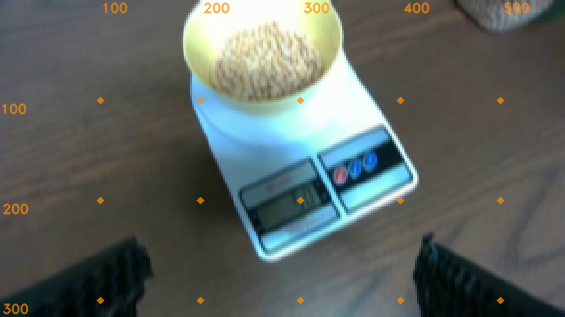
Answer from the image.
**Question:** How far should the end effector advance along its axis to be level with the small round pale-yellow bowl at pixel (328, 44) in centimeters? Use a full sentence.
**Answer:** Looking down the gripper's axis, the fingertips are behind the small round pale-yellow bowl at pixel (328, 44) by 18.0 cm.

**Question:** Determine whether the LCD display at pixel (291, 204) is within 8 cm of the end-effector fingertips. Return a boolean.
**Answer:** False

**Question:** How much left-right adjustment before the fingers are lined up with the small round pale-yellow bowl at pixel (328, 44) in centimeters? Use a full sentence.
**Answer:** The lateral move that lines the hand up with the small round pale-yellow bowl at pixel (328, 44) is 3.6 cm to the right.

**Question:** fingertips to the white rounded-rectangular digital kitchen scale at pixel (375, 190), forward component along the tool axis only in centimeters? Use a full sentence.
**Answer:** To be level with the white rounded-rectangular digital kitchen scale at pixel (375, 190), the gripper must still advance 13.4 cm.

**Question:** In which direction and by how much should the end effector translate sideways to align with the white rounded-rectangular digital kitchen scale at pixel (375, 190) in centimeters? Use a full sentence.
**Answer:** The TCP must translate sideways to align with the white rounded-rectangular digital kitchen scale at pixel (375, 190), by 7.7 cm to the right.

